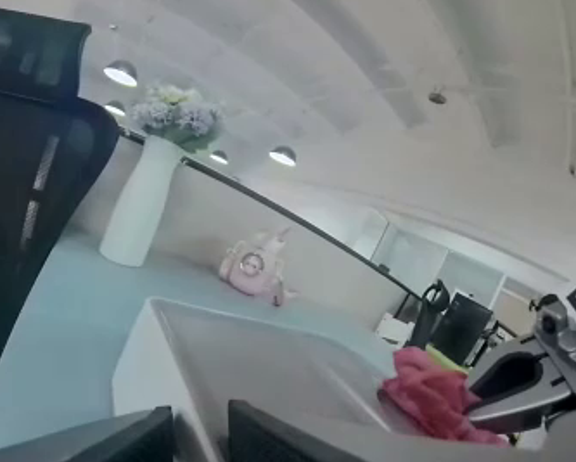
When you look at this picture and think about how far things are from the camera, which would you say is nearer, the spot at [94, 205] or the spot at [175, 317]? -> the spot at [175, 317]
Depth estimate for the spot at [172, 96], please. -> around 40.0 cm
What distance is the spot at [364, 147] from the camera at? -> around 486.0 cm
which one is more distant the spot at [97, 63] or the spot at [210, 331] -> the spot at [97, 63]
Would the spot at [227, 61] be more than 790 cm from the camera in this shot? Answer yes or no. -> no
